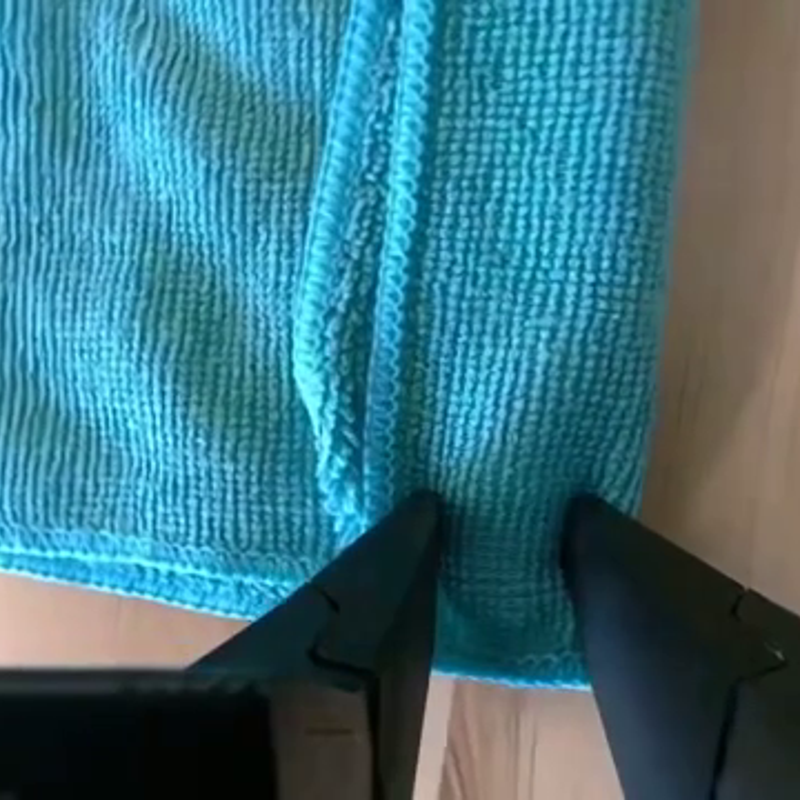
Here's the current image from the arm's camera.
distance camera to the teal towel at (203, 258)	11 cm
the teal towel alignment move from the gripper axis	left 5 cm, up 4 cm
